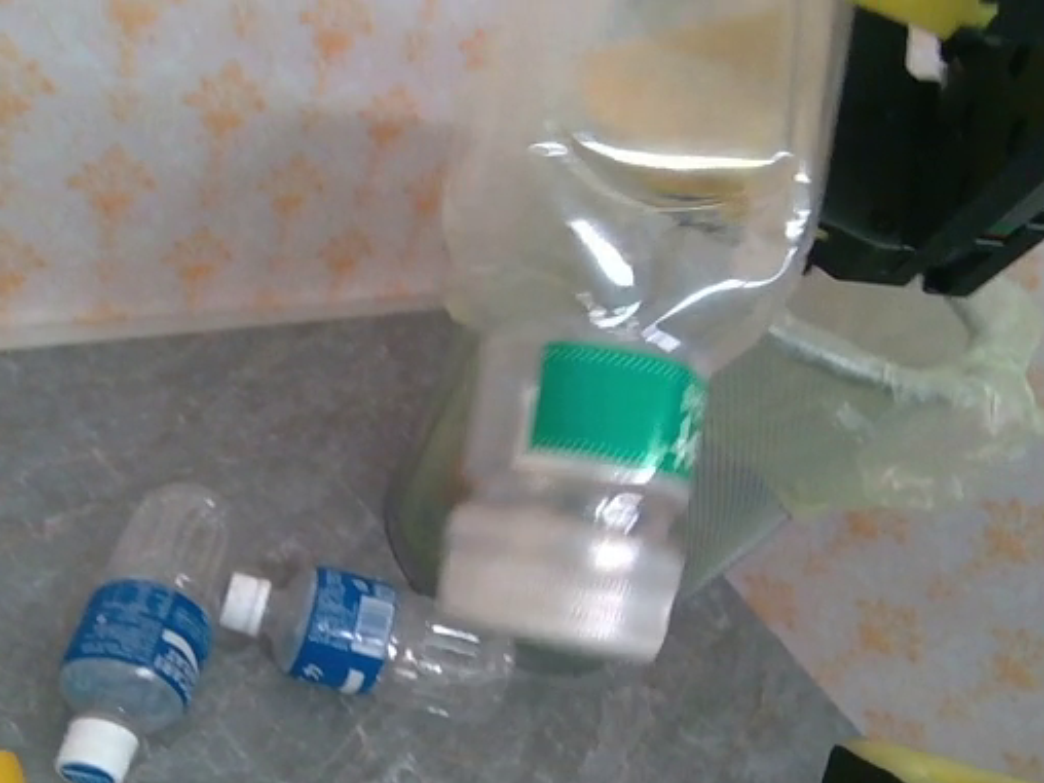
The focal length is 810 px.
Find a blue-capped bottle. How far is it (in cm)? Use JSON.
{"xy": [140, 644], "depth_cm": 37.1}
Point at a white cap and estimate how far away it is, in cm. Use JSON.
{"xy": [95, 757], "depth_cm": 34.8}
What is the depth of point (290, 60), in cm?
55.4
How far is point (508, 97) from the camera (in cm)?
12.9
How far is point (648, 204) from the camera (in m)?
0.124
